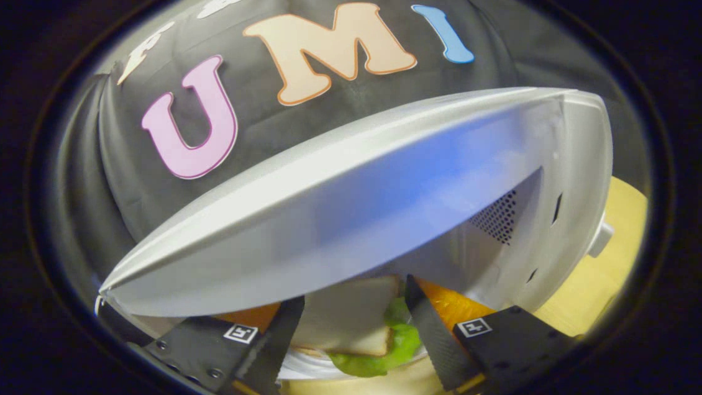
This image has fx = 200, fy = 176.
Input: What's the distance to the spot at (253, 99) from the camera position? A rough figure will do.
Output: It's about 14in away.
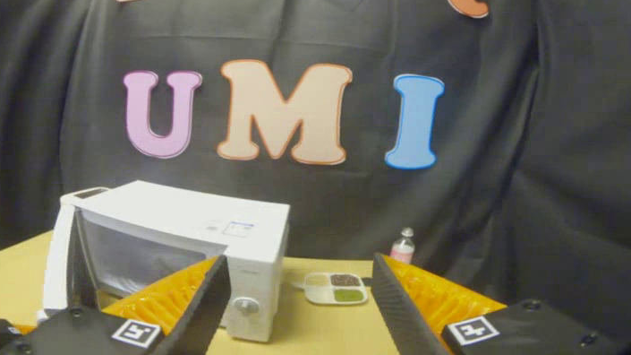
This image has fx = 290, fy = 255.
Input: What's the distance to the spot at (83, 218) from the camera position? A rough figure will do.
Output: It's about 16in away.
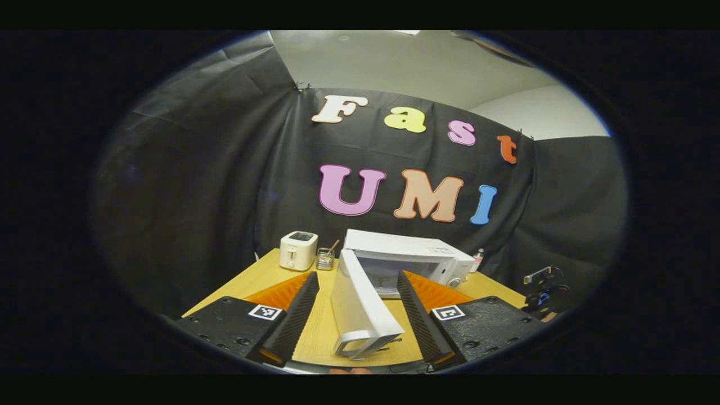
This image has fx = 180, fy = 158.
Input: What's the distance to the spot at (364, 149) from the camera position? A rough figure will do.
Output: It's about 32in away.
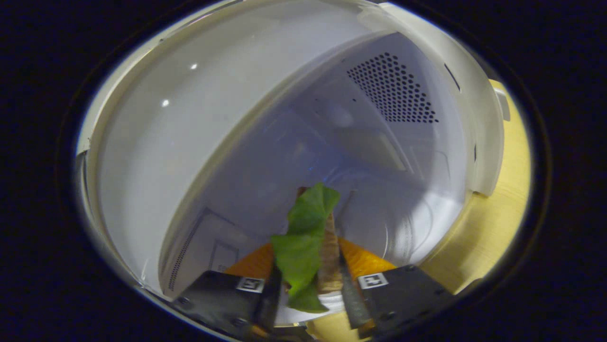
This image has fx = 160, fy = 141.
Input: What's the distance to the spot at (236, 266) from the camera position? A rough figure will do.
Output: It's about 3in away.
